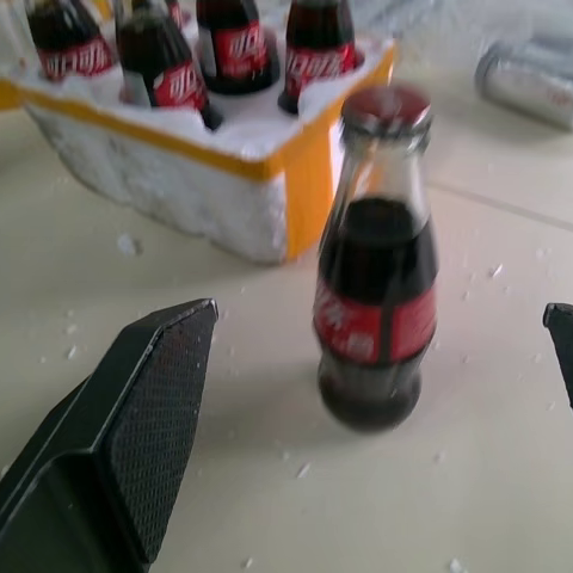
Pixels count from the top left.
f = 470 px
narrower than 100 millimeters, the lone bottle?
yes
What's the camera's distance to the lone bottle? Roughly is fine.
167 millimeters
